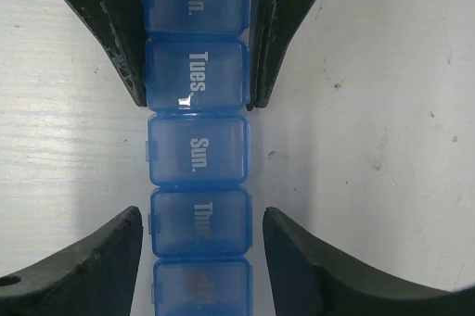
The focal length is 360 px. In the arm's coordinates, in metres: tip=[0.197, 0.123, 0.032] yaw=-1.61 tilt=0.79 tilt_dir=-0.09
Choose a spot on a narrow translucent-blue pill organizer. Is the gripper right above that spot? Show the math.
Narrow translucent-blue pill organizer: at (193, 291)
Spot straight below the gripper: (202, 215)
Gap right in the picture ≈ -0.004 m
Gap up in the picture ≈ -0.029 m
Picture right, in the arm's axes = (cos(yaw), sin(yaw)) = (cos(-1.61), sin(-1.61)) = (-0.039, -0.999)
Picture up, in the arm's axes = (-sin(yaw), cos(yaw)) = (0.999, -0.039)
Move = gap right · picture right + gap up · picture up = -0.004 · (-0.039, -0.999) + (-0.029) · (0.999, -0.039) = (-0.029, 0.005) m
New position = tip + move = (0.197, 0.123) + (-0.029, 0.005) = (0.168, 0.128) m
Length of the move = √((-0.029)² + 0.005²) = 0.029 m
Lined up (within 0.02 m)? 0.029 ≥ 0.02, so no
